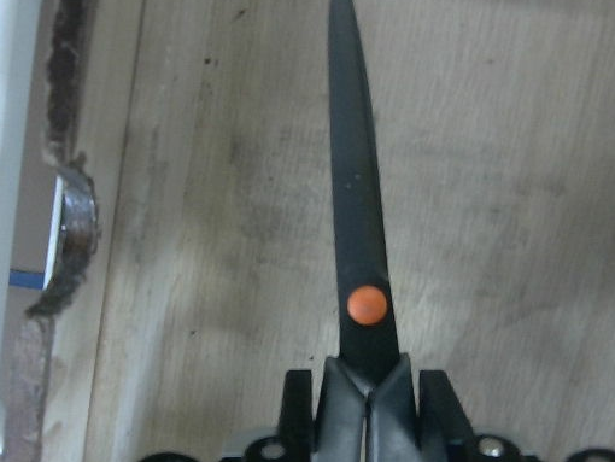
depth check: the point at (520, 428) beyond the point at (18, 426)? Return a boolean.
True
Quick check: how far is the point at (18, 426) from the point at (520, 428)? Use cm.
Just about 16.7cm.
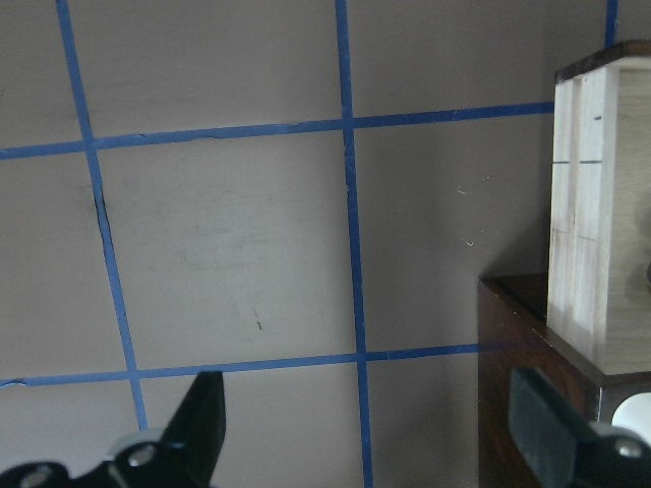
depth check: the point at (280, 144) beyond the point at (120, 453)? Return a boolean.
True
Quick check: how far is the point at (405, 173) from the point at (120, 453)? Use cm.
Just about 38.4cm.
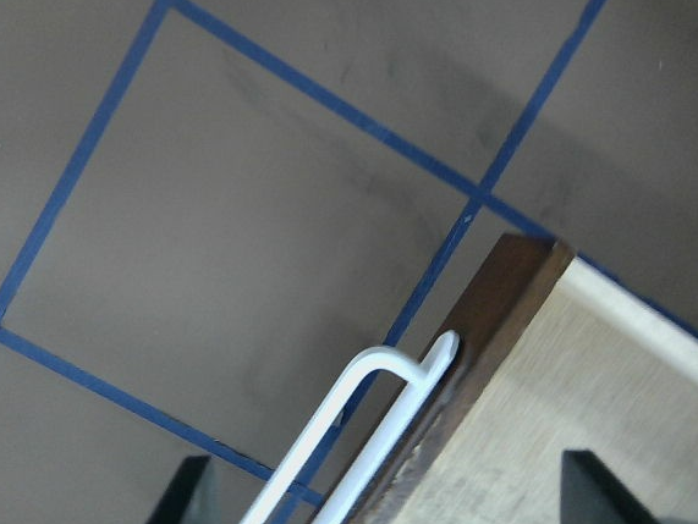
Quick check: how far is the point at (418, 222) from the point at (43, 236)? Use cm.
Just about 25.0cm.
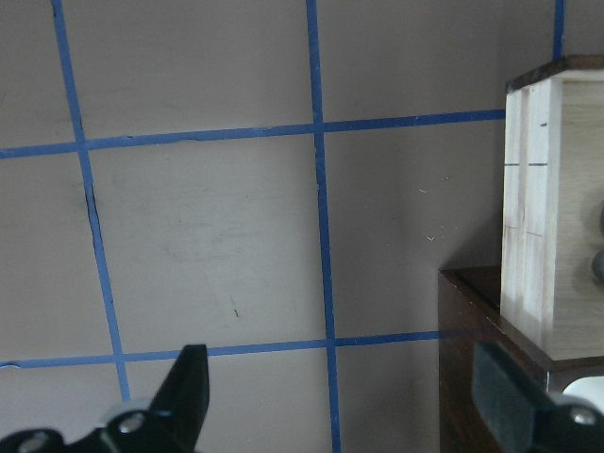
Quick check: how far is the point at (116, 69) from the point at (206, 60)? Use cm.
Just about 9.0cm.
